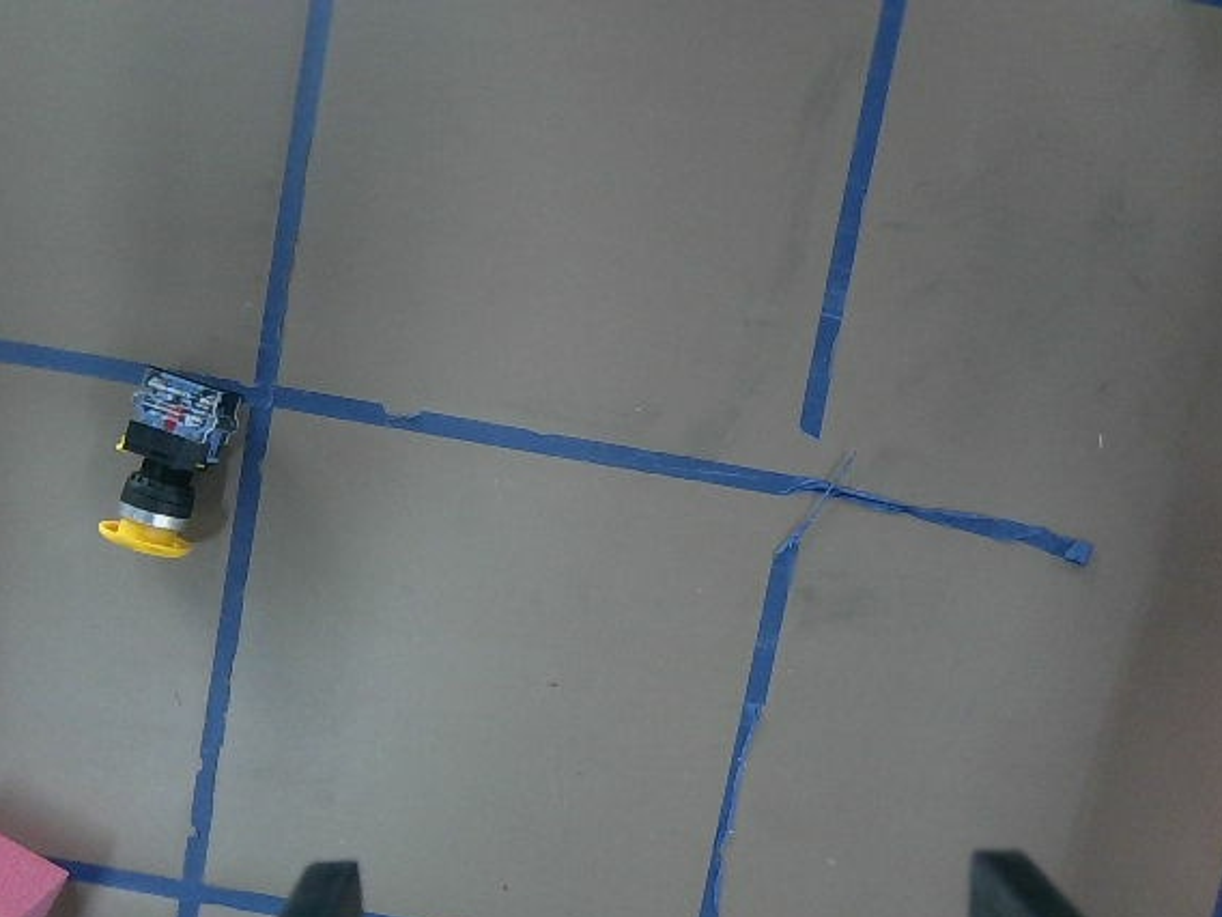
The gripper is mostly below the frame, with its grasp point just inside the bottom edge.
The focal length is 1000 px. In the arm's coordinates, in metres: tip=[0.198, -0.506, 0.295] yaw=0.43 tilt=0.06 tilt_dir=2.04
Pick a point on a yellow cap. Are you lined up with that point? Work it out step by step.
Yellow cap: at (123, 532)
Where the gripper would land: (619, 622)
Gap right in the picture ≈ -0.208 m
Gap up in the picture ≈ 0.047 m
Picture right, in the arm's axes = (cos(yaw), sin(yaw)) = (cos(0.43), sin(0.43)) = (0.909, 0.417)
Picture up, in the arm's axes = (-sin(yaw), cos(yaw)) = (-0.417, 0.909)
Move = gap right × picture right + gap up × picture up = -0.208 × (0.909, 0.417) + 0.047 × (-0.417, 0.909) = (-0.209, -0.044) m
Target = tip + move = (0.198, -0.506) + (-0.209, -0.044) = (-0.011, -0.550) m
Length of the move = √((-0.209)² + (-0.044)²) = 0.214 m
Lined up (within 0.02 m)? 0.214 ≥ 0.02, so no
